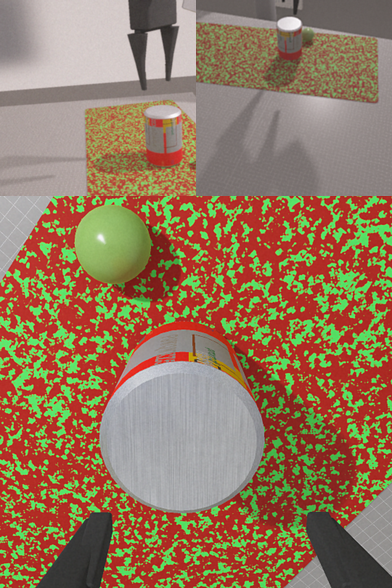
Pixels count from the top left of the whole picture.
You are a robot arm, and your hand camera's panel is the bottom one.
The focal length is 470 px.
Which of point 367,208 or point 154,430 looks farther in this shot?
point 367,208

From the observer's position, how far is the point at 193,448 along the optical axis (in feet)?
0.678

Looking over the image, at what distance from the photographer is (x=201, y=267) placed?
289 mm

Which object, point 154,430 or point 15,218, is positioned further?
point 15,218

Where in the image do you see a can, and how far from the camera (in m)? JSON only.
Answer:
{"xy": [182, 421], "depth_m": 0.203}

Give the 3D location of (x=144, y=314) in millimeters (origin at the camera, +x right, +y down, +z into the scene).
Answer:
(-33, -49, 298)

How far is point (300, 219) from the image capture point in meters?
0.282

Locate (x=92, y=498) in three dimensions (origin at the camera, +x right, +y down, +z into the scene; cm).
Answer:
(-7.5, 7.8, 33.9)

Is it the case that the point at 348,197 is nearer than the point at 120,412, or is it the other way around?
the point at 120,412

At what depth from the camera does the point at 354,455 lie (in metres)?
0.331

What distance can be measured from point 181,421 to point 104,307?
0.412ft

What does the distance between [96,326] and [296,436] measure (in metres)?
0.154

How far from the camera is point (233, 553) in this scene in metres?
0.355

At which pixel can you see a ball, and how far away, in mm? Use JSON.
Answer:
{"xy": [113, 244], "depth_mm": 244}

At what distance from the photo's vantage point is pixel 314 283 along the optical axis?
0.294 metres

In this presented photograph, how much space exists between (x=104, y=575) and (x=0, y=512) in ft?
0.303

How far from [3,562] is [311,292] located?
299 mm

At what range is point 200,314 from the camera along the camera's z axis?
29.8cm

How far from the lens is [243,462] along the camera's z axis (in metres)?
0.209
